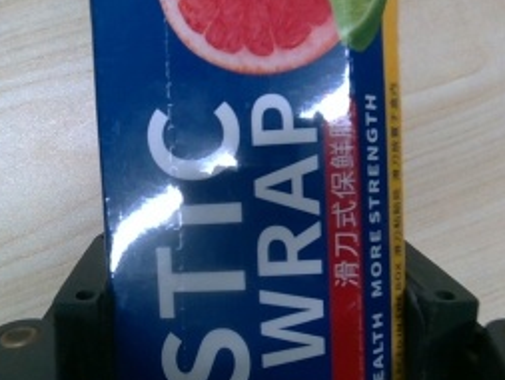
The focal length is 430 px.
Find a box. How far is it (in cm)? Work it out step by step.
Pixel: (246, 77)
Edges: (105, 231), (399, 227)
Span in the image = sqrt((399 - 105)**2 + (231 - 227)**2) = 294 px
Actual span ~ 4.2 cm
Distance from the camera = focal length * actual span / span in the image = 430 * 4.2 / 294 = 6.1 cm
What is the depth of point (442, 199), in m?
0.138
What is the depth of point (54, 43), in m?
0.119
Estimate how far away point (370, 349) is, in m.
0.064
